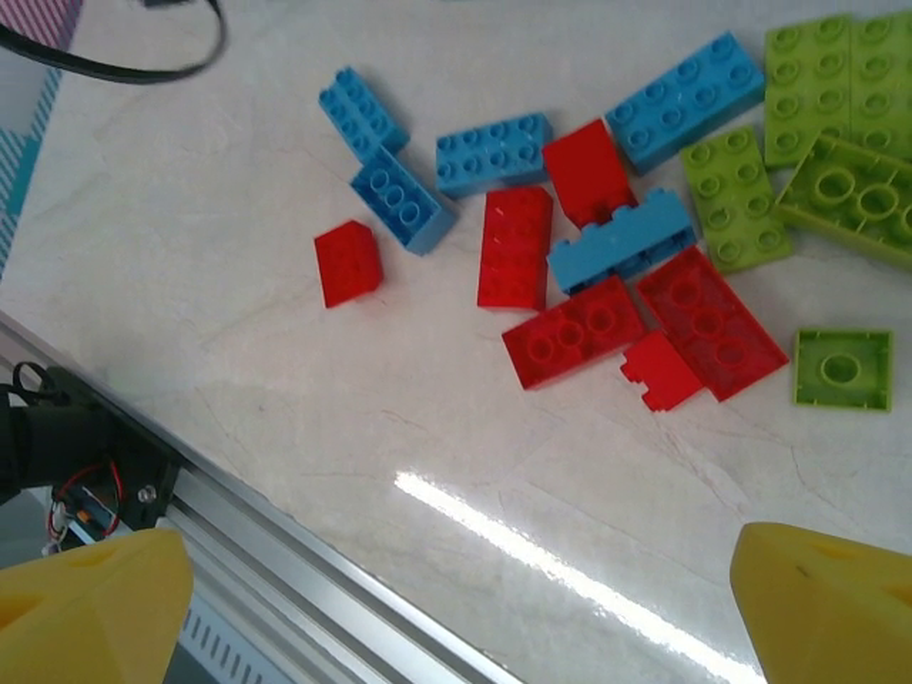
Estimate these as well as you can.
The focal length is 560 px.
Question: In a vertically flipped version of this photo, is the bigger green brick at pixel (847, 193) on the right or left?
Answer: right

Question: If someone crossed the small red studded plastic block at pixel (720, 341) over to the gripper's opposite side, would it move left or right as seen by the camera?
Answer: left

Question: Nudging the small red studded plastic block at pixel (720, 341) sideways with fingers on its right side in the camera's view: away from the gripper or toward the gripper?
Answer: toward the gripper

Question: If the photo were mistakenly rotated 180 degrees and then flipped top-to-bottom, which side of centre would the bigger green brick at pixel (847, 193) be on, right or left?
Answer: left

